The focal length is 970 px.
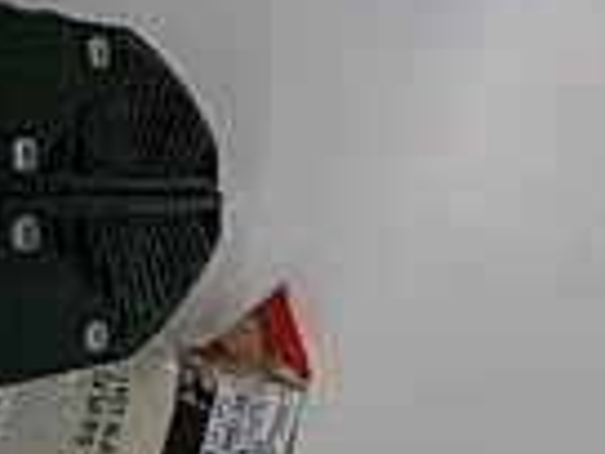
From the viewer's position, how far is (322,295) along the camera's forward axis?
0.28m

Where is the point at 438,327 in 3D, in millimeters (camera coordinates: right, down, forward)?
(43, 31, 302)

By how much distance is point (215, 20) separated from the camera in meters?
0.27

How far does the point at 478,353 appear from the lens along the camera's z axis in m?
0.31

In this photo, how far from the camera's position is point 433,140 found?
0.992 ft

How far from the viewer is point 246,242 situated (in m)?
0.27

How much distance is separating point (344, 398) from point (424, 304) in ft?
0.13

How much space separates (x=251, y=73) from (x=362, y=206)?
0.166 ft

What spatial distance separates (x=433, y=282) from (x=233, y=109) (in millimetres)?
83

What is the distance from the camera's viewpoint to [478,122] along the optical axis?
1.023 ft

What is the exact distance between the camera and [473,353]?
30.9cm

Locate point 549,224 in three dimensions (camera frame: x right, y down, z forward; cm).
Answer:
(8.6, -0.1, 32.8)

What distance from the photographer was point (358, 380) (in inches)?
11.30

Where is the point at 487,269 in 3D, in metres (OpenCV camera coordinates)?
(0.061, 0.014, 0.313)

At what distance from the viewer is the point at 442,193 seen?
304 millimetres

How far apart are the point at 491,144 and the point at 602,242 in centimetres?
6.3
